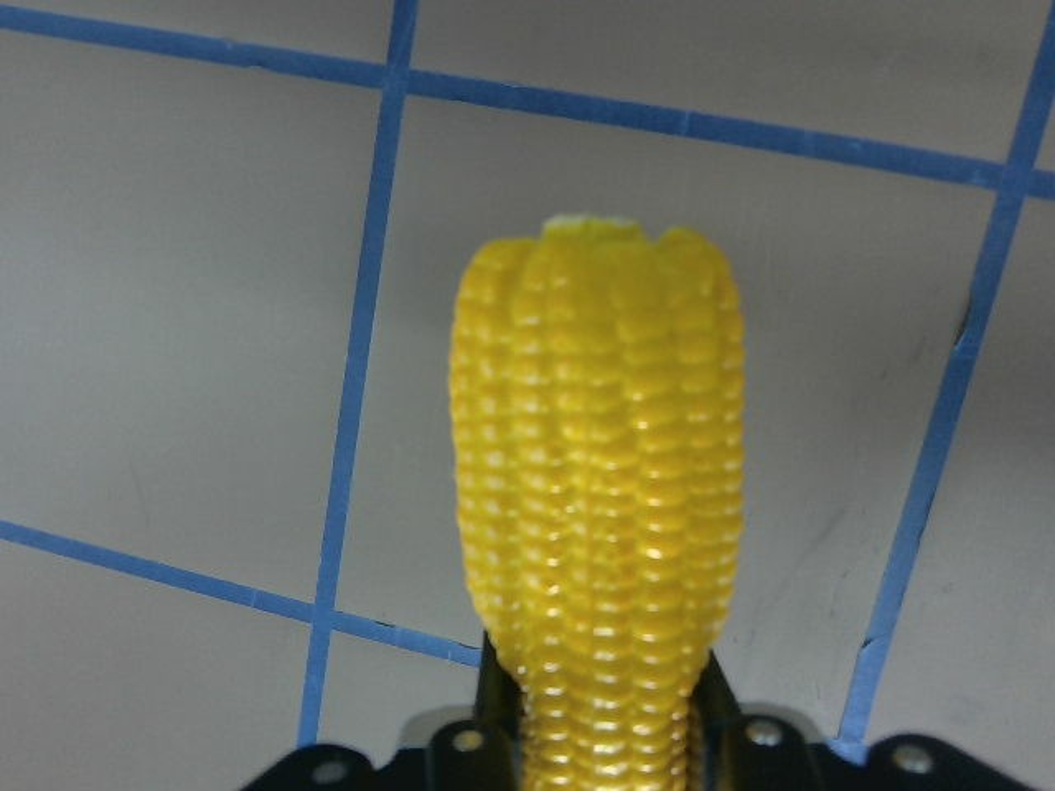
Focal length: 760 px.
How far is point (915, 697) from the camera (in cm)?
31.4
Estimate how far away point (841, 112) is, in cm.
28.1
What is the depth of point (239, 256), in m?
0.329
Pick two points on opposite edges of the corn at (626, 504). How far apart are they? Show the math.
Actual size: about 4.7 cm
Opposite edges: (459, 504), (740, 504)
Size in the image = 740 - 459 = 281 px
